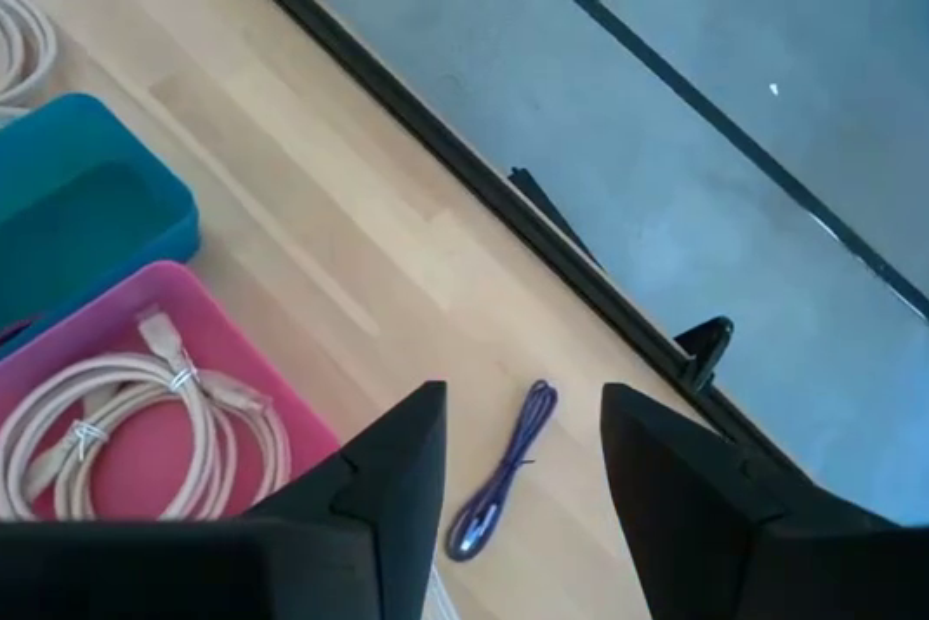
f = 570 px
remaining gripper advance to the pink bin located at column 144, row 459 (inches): 9.1
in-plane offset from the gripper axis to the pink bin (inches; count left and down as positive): (9.5, 7.0)
